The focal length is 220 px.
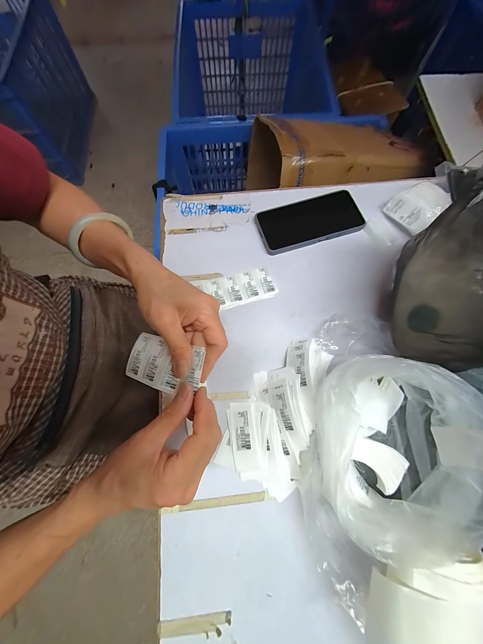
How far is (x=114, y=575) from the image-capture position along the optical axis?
2.806ft

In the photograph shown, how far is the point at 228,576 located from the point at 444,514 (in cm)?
23.0

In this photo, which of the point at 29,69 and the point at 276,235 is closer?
the point at 276,235

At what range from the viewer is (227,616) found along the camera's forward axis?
9.26 inches

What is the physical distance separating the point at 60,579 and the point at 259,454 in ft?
3.99

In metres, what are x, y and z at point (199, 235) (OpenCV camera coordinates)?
(-0.068, -0.143, 0.367)

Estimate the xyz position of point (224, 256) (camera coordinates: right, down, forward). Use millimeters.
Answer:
(-29, -109, 369)

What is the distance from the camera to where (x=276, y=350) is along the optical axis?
31.3 cm

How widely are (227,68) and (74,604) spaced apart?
99.11 inches

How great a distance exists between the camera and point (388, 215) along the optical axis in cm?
36.7

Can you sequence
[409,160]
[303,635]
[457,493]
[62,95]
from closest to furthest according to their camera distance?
[457,493], [303,635], [409,160], [62,95]

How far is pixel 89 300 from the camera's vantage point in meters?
0.34

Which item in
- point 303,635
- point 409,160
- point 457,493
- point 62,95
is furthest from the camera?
point 62,95

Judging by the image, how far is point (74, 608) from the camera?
0.80 m

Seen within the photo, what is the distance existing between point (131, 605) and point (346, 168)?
1.58 meters

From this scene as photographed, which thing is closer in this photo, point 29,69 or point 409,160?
point 409,160

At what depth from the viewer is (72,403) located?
0.902ft

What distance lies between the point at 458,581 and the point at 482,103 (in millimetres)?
908

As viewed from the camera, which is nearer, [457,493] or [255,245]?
[457,493]

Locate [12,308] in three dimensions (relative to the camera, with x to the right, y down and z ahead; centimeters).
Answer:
(-20.9, -1.2, 20.5)

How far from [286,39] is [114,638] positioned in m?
2.71

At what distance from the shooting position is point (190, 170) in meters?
0.98

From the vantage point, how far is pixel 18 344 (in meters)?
0.21
